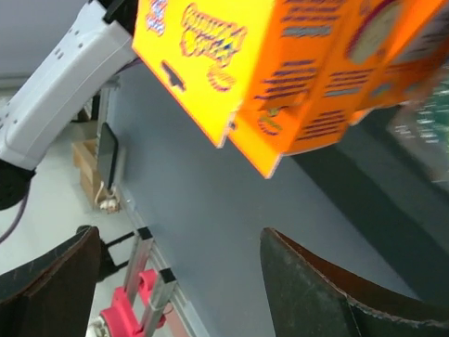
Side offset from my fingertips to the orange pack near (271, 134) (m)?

right: 0.048 meters

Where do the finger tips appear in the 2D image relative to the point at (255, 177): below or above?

below

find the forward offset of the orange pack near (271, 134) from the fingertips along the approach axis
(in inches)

~2.6 inches

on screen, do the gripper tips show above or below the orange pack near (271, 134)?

below

